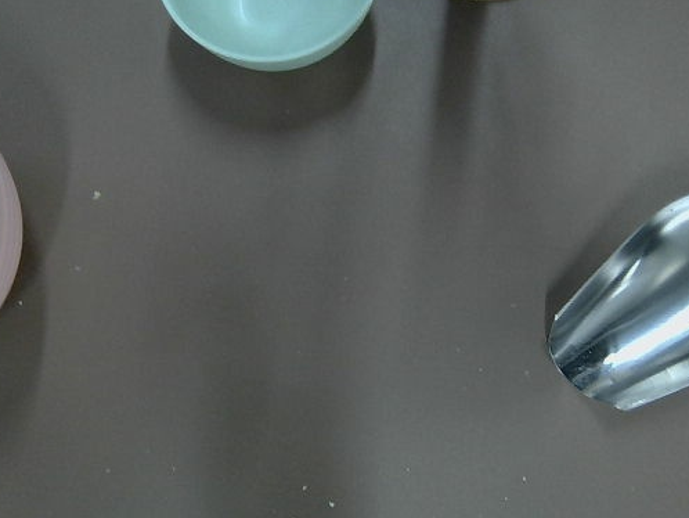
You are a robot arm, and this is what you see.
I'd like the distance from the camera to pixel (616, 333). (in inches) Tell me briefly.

Seen from the camera, pixel (616, 333) lies at a depth of 14.7 in.

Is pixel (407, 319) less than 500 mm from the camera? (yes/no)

yes

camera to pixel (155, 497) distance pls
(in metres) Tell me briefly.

The estimated depth of pixel (155, 497) from the camera is 0.397 m.

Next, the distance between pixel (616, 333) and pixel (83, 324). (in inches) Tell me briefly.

Pixel (616, 333) and pixel (83, 324) are 12.9 in apart.

